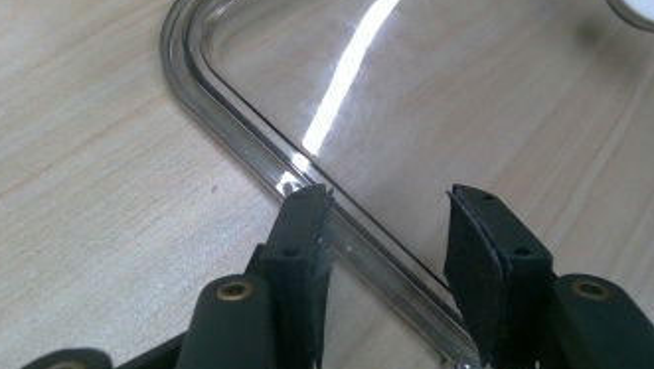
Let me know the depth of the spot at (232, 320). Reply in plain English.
The spot at (232, 320) sits about 6.4 cm away.
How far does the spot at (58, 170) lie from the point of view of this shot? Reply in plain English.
It's 10.9 cm away.
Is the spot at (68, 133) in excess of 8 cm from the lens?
Yes.
